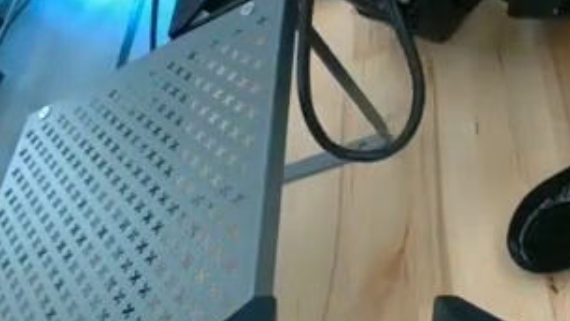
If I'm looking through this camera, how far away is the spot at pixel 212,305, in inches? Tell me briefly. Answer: It's 9.1 in away.
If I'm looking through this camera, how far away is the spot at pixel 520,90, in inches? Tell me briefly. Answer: It's 14.8 in away.
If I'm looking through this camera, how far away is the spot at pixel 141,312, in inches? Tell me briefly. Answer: It's 9.9 in away.
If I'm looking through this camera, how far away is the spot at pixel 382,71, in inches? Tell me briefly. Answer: It's 18.0 in away.
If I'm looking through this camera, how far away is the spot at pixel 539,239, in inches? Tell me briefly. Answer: It's 12.0 in away.
